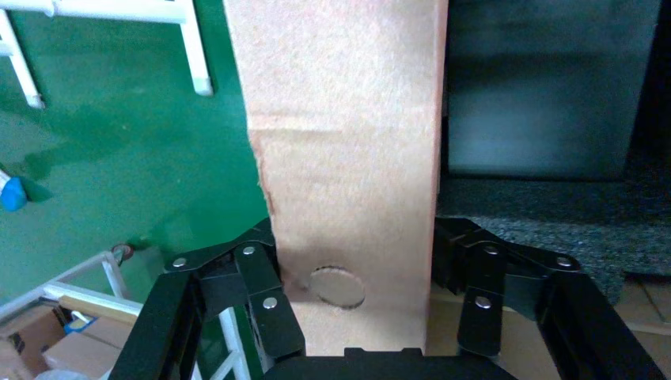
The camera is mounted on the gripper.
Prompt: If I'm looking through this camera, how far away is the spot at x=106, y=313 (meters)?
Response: 1.215 meters, roughly.

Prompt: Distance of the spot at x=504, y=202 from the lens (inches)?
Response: About 13.3 inches from the camera.

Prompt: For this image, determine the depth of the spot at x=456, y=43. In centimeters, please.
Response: The camera is 34.2 centimeters from the spot at x=456, y=43.

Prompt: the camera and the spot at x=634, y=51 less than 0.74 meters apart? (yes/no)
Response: Yes

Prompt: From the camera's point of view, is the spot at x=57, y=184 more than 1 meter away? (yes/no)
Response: Yes

